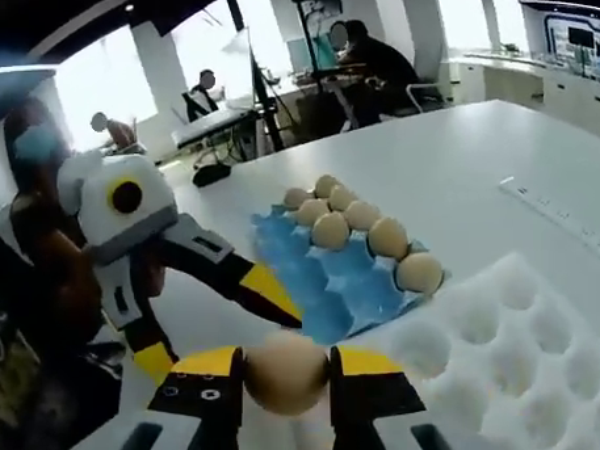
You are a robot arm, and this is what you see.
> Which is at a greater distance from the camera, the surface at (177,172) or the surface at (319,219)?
The surface at (177,172).
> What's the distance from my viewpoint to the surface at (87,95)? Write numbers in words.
Three hundred twenty-six centimetres.
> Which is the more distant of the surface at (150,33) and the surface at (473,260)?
The surface at (150,33).
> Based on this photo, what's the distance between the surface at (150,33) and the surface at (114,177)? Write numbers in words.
Four hundred ninety-six centimetres.
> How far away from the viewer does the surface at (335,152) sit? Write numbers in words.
Sixty-two centimetres.
